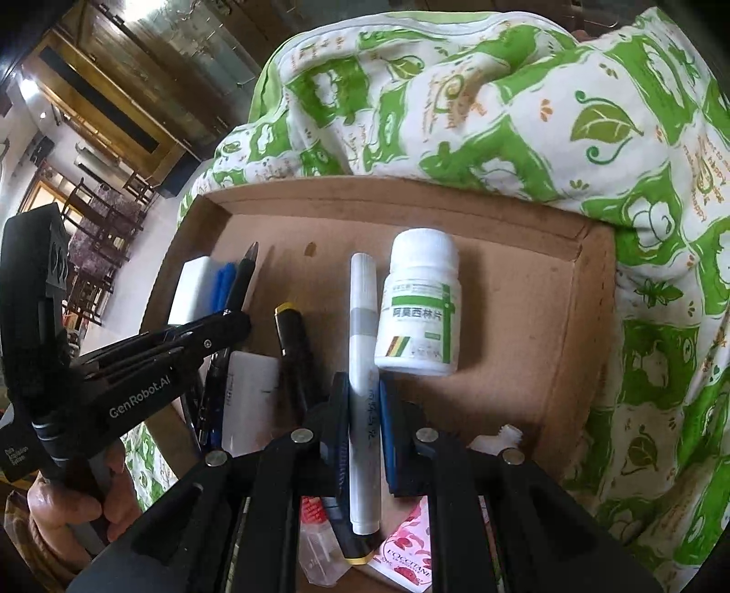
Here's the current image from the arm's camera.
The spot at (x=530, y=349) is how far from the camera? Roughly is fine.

About 12 centimetres from the camera.

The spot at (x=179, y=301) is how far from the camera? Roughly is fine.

About 20 centimetres from the camera.

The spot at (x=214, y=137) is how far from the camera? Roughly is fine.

About 161 centimetres from the camera.

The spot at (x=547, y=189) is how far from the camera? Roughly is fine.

About 8 centimetres from the camera.

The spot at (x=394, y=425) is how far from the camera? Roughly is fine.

About 8 centimetres from the camera.

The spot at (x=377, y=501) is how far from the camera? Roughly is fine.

About 10 centimetres from the camera.

